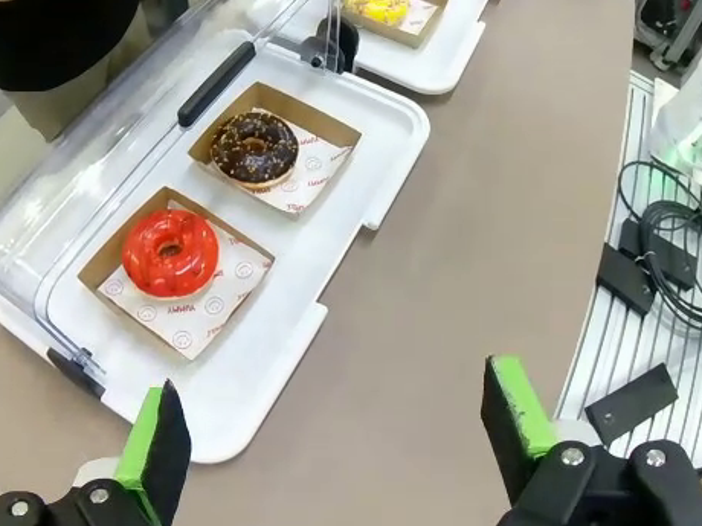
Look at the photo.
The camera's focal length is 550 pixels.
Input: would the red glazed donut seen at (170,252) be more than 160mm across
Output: No.
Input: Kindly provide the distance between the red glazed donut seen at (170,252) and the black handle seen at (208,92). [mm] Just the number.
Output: 183
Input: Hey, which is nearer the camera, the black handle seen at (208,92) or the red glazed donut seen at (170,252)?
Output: black handle
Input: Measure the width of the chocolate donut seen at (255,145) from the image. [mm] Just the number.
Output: 91
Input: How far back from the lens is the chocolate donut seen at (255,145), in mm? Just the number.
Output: 584
